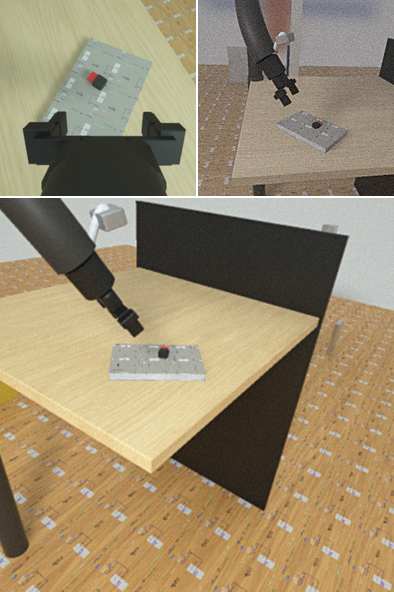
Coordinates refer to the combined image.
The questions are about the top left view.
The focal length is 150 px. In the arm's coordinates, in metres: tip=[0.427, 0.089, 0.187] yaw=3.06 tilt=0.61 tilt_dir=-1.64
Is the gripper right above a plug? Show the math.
Plug: at (97, 80)
Spot straight below the gripper: (104, 130)
Error right in the image ≈ -0.013 m
Error up in the image ≈ 0.080 m
Image right, in the arm's axes = (cos(yaw), sin(yaw)) = (cos(3.06), sin(3.06)) = (-0.997, 0.082)
Image up, in the arm's axes = (-sin(yaw), cos(yaw)) = (-0.082, -0.997)
Move = error right * image right + error up * image up = -0.013 * (-0.997, 0.082) + 0.080 * (-0.082, -0.997) = (0.006, -0.081) m
Goal = tip + move = (0.427, 0.089) + (0.006, -0.081) = (0.433, 0.008) m
Distance to move = sqrt(0.006^2 + (-0.081)^2) = 0.081 m
Lined up (within 0.02 m)? 0.081 >= 0.02, so no
